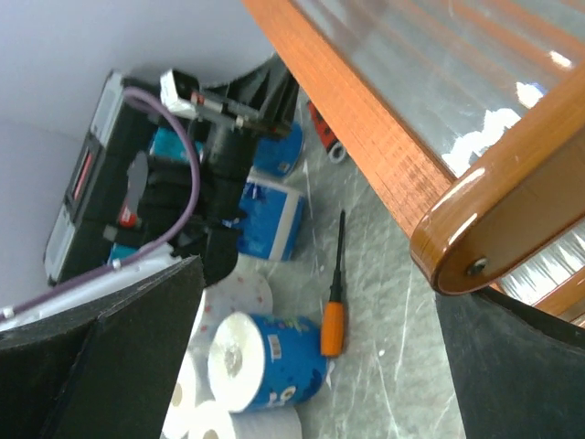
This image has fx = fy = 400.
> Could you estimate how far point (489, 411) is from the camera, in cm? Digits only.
9.2
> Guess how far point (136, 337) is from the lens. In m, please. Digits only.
0.105
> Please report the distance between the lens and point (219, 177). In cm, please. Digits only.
45.5
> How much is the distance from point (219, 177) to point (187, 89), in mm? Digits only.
114
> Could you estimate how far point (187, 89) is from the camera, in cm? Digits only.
47.4
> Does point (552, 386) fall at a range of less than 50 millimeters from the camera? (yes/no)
no
